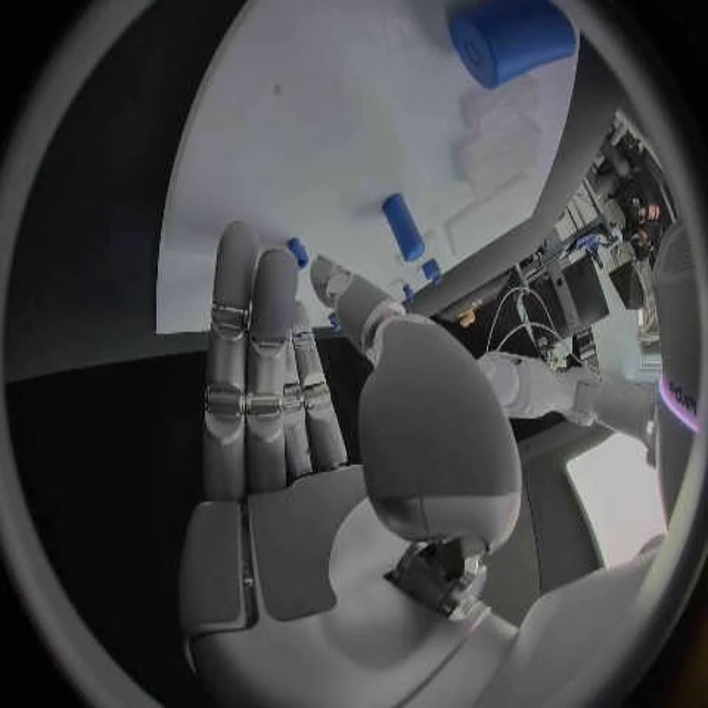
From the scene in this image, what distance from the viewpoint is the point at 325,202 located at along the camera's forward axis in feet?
0.36

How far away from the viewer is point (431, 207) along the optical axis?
0.500 ft

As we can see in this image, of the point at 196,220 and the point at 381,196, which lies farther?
the point at 381,196

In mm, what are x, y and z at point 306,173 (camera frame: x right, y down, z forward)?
(-22, -76, 88)

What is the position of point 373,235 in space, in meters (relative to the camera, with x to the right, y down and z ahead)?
(0.022, -0.082, 0.161)

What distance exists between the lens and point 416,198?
0.14m

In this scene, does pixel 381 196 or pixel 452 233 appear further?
pixel 452 233

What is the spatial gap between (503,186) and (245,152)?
0.23 m

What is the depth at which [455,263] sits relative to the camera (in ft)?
1.01

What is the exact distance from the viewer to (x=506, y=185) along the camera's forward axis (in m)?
0.14

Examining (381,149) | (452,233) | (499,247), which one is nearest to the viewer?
(381,149)

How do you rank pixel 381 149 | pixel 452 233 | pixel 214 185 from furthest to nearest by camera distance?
pixel 452 233
pixel 381 149
pixel 214 185

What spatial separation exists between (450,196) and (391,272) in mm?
108

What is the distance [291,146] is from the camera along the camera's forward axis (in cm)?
7.2

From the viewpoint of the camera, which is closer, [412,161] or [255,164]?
[255,164]

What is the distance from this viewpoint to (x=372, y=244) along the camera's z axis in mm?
173

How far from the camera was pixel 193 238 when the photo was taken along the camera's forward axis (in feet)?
0.28

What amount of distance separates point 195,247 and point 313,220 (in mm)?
76

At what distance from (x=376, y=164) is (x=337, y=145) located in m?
0.03

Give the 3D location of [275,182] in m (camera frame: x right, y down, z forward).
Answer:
(-0.038, -0.070, 0.084)

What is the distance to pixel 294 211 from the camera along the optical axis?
0.350ft

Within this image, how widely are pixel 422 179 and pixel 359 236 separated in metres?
0.06

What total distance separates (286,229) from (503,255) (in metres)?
0.53
